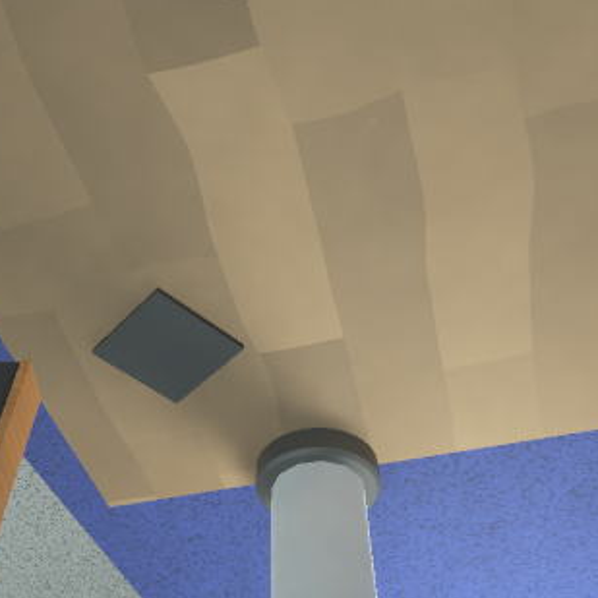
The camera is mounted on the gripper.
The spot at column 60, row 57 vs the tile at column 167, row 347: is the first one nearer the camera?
yep
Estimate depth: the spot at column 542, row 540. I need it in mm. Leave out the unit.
619
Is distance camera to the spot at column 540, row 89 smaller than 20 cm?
nope
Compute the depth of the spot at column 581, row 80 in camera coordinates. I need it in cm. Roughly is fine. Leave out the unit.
37
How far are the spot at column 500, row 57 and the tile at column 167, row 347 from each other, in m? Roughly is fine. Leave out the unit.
0.26
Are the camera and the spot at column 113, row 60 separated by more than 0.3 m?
yep
